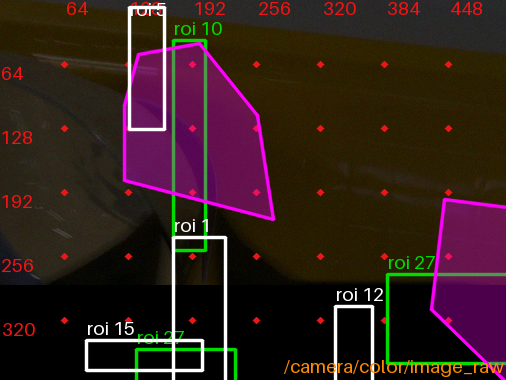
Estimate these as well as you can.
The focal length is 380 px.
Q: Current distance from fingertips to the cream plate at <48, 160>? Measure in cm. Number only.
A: 7.0
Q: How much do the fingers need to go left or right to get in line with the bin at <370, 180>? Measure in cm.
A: right 10.8
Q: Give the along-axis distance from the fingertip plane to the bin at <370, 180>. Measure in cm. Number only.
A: 6.4
